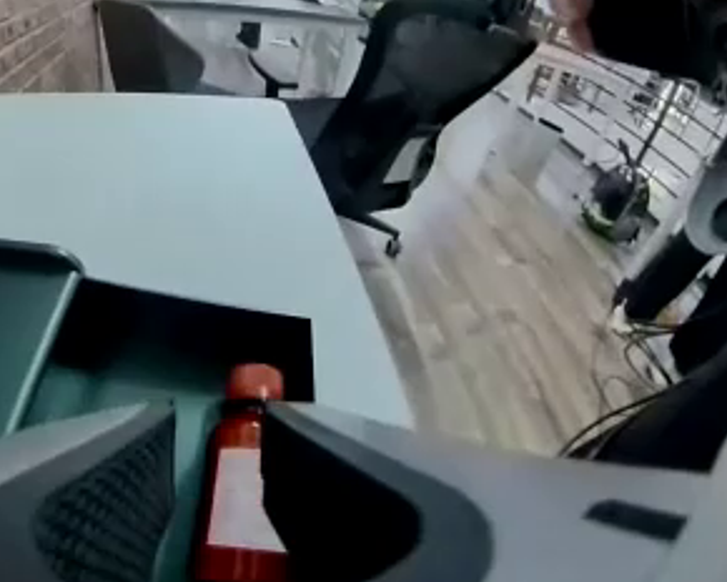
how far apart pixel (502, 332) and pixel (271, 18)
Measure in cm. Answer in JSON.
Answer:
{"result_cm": 158.5}
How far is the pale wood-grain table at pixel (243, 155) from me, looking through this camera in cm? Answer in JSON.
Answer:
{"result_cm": null}
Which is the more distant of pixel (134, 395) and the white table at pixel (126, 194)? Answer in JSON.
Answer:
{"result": "white table at pixel (126, 194)"}
